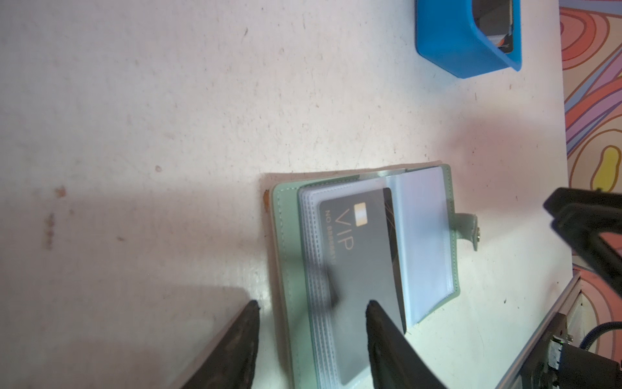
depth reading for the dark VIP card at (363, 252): 12.0 cm
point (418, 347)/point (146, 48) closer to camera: Point (146, 48)
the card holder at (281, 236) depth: 9.7 cm
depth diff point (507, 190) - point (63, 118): 19.8 cm
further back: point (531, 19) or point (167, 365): Point (531, 19)
